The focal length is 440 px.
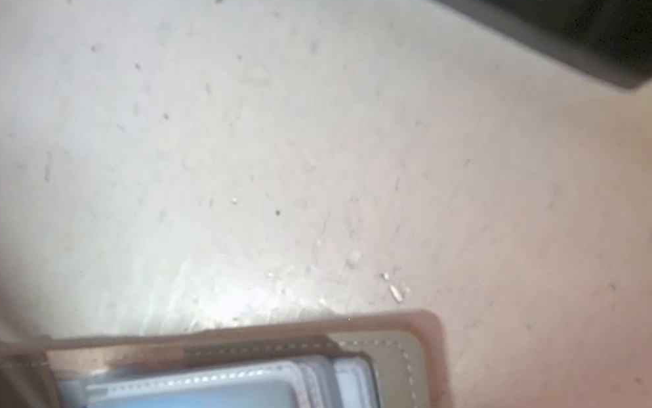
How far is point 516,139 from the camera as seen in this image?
0.08 m

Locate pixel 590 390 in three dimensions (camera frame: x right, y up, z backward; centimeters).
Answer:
(5.4, -3.5, -7.9)

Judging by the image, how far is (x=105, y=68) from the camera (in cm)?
10.7

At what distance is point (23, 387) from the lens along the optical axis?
0.416 ft

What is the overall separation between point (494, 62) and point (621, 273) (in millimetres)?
44

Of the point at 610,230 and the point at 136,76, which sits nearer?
the point at 610,230

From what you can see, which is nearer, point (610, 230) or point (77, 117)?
point (610, 230)

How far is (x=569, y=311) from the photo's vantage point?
0.08 m

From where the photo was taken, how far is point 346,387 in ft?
0.30

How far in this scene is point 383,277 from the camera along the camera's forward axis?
0.09m

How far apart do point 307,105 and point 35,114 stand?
6.5cm

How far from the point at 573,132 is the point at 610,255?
23 millimetres

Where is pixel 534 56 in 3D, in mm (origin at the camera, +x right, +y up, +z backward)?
(38, 24, -79)

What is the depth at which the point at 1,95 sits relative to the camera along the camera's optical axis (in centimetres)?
11.7

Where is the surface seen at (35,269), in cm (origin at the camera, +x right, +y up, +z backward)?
(-7.2, -1.7, -12.1)

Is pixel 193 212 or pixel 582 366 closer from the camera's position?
pixel 582 366

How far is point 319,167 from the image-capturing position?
0.305 feet

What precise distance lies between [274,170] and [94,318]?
0.201 feet

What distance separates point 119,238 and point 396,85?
72 mm

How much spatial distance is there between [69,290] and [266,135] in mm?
65

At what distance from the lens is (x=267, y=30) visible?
0.309ft
